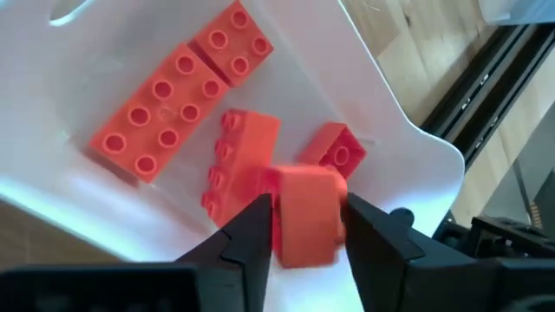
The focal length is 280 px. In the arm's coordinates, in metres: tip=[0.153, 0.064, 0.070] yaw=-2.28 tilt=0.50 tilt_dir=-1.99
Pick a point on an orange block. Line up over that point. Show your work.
Orange block: at (245, 143)
Where the gripper would land: (309, 205)
Gap right in the picture ≈ -0.007 m
Gap up in the picture ≈ 0.017 m
Picture right, in the arm's axes = (cos(yaw), sin(yaw)) = (cos(-2.28), sin(-2.28)) = (-0.651, -0.759)
Picture up, in the arm's axes = (-sin(yaw), cos(yaw)) = (0.759, -0.651)
Move = gap right · picture right + gap up · picture up = -0.007 · (-0.651, -0.759) + 0.017 · (0.759, -0.651) = (0.017, -0.006) m
Target = tip + move = (0.153, 0.064) + (0.017, -0.006) = (0.170, 0.058) m
Distance to move = √(0.017² + (-0.006)²) = 0.018 m
Lined up already (within 0.02 m)? 0.018 < 0.02, so yes
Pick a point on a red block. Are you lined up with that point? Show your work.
Red block: at (334, 148)
Where the gripper would land: (309, 205)
Gap right in the picture ≈ 0.063 m
Gap up in the picture ≈ 0.005 m
Picture right, in the arm's axes = (cos(yaw), sin(yaw)) = (cos(-2.28), sin(-2.28)) = (-0.651, -0.759)
Picture up, in the arm's axes = (-sin(yaw), cos(yaw)) = (0.759, -0.651)
Move = gap right · picture right + gap up · picture up = 0.063 · (-0.651, -0.759) + 0.005 · (0.759, -0.651) = (-0.037, -0.051) m
Target = tip + move = (0.153, 0.064) + (-0.037, -0.051) = (0.116, 0.013) m
Distance to move = √((-0.037)² + (-0.051)²) = 0.063 m
Lined up (within 0.02 m)? 0.063 ≥ 0.02, so no
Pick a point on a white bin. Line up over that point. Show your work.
White bin: at (78, 61)
Where the gripper would land: (309, 205)
Gap right in the picture ≈ -0.079 m
Gap up in the picture ≈ 0.056 m
Picture right, in the arm's axes = (cos(yaw), sin(yaw)) = (cos(-2.28), sin(-2.28)) = (-0.651, -0.759)
Picture up, in the arm's axes = (-sin(yaw), cos(yaw)) = (0.759, -0.651)
Move = gap right · picture right + gap up · picture up = -0.079 · (-0.651, -0.759) + 0.056 · (0.759, -0.651) = (0.094, 0.024) m
Target = tip + move = (0.153, 0.064) + (0.094, 0.024) = (0.247, 0.088) m
Distance to move = √(0.094² + 0.024²) = 0.097 m
Lined up already (within 0.02 m)? 0.097 ≥ 0.02, so no
